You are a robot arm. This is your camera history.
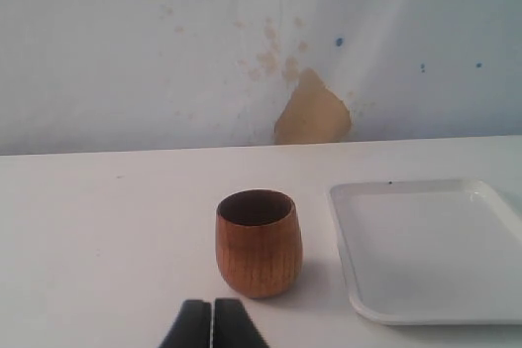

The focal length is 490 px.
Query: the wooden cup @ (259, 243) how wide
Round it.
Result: 7 centimeters
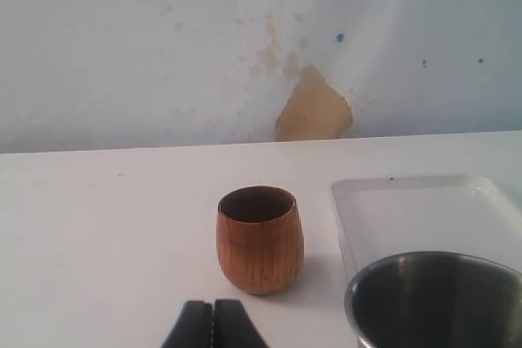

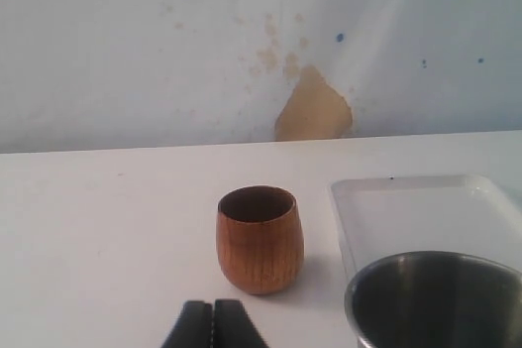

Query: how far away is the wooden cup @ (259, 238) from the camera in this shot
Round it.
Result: 38 centimeters
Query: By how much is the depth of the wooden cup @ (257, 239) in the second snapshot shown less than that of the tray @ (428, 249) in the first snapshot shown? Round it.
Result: 7 centimeters
